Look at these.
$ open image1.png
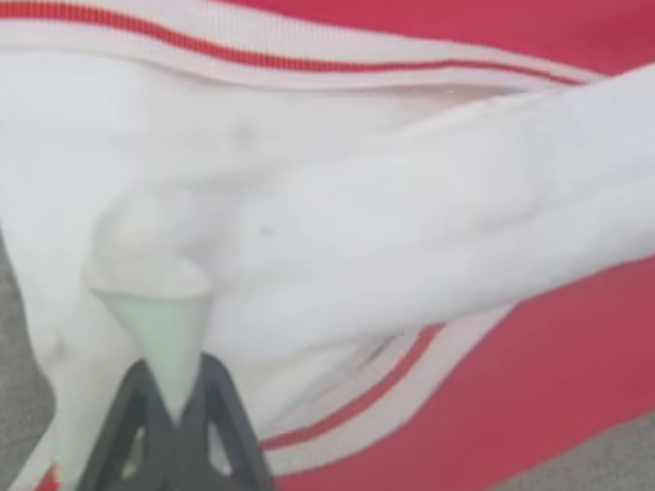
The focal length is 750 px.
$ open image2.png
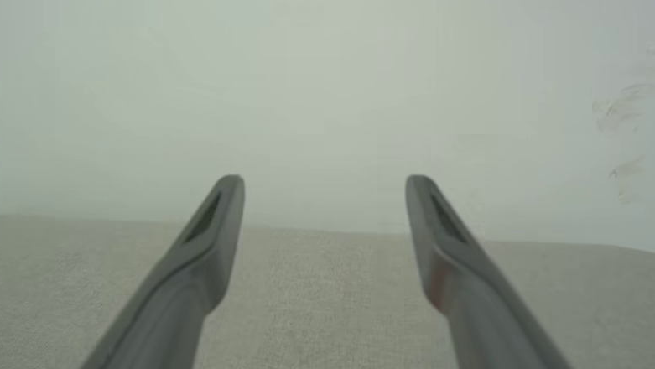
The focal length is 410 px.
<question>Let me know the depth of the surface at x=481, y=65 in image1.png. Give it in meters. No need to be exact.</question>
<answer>The camera sees the surface at x=481, y=65 in image1.png at a depth of 0.18 m.</answer>
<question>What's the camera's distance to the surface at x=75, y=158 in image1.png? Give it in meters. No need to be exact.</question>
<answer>As far as I can tell, the surface at x=75, y=158 in image1.png is 0.14 m from the camera.</answer>
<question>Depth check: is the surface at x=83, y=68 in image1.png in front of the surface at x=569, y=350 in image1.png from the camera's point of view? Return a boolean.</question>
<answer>true</answer>
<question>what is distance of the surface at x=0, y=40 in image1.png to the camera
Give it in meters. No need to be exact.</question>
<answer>The camera depth at the surface at x=0, y=40 in image1.png is 0.14 m.</answer>
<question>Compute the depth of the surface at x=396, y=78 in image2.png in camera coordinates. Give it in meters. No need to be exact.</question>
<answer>Along the camera's viewing axis, the surface at x=396, y=78 in image2.png is 0.61 m out.</answer>
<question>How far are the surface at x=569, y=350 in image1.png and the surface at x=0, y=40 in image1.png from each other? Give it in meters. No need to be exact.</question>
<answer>Straight-line distance, the surface at x=569, y=350 in image1.png to the surface at x=0, y=40 in image1.png: 0.14 m.</answer>
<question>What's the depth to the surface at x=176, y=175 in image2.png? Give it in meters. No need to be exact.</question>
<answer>The camera depth at the surface at x=176, y=175 in image2.png is 0.73 m.</answer>
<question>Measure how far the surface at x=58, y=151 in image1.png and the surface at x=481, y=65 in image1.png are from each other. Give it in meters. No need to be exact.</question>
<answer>In the real scene, the surface at x=58, y=151 in image1.png and the surface at x=481, y=65 in image1.png are separated by 0.10 m, point to point.</answer>
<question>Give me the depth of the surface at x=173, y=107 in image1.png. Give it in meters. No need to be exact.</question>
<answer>The camera's distance to the surface at x=173, y=107 in image1.png comes out to 0.15 m.</answer>
